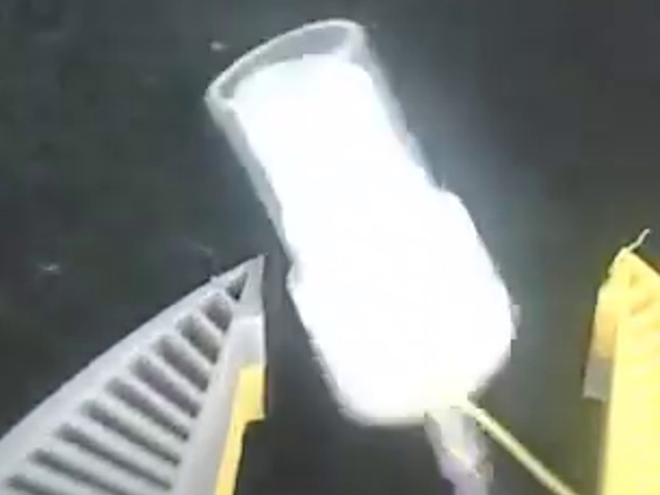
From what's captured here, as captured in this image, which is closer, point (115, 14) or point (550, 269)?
point (115, 14)

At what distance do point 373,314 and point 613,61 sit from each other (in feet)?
0.146

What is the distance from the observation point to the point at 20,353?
0.132m

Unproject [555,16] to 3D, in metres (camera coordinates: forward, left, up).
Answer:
(0.118, -0.028, 0.028)

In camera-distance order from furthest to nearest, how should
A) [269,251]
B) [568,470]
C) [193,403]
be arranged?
1. [568,470]
2. [269,251]
3. [193,403]

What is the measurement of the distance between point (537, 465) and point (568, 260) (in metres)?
0.034

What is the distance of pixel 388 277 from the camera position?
115mm

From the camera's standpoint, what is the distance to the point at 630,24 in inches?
4.71

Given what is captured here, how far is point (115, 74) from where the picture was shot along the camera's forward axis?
4.56 inches

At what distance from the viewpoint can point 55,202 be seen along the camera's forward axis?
12.3 cm

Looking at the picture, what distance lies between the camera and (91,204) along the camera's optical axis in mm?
123

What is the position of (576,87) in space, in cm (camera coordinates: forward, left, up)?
(12.3, -3.1, 2.0)

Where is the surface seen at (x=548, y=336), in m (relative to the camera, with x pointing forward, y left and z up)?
(0.140, -0.031, -0.013)

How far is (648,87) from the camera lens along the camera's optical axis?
4.87 inches

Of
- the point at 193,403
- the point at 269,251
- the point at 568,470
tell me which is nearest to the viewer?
the point at 193,403

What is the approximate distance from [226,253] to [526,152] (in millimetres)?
41

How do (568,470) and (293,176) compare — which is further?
(568,470)

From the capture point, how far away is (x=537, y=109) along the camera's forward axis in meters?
0.124

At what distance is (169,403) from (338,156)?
34mm

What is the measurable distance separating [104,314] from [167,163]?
23 mm

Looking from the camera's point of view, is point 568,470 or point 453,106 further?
point 568,470

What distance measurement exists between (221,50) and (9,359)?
0.050 metres

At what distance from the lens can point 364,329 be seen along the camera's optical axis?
115 mm
